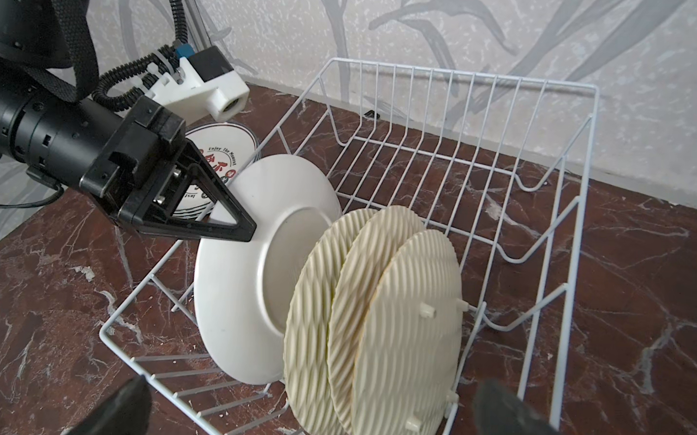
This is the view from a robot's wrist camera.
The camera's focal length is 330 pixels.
**Question:** How much distance separates the camera from point column 332, row 243?
**Answer:** 9.7 inches

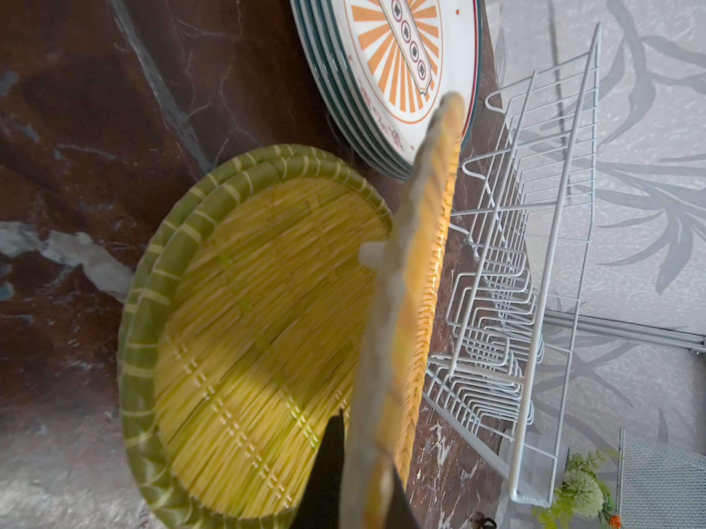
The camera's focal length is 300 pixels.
**Question:** How much distance separates the camera from point column 134, row 131?
**Answer:** 4.6 inches

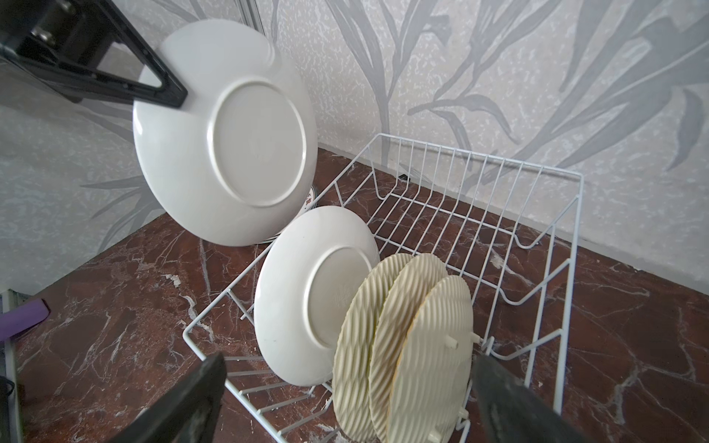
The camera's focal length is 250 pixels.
**Question:** How much distance separates the camera from point column 336, row 283?
**Answer:** 11.4 inches

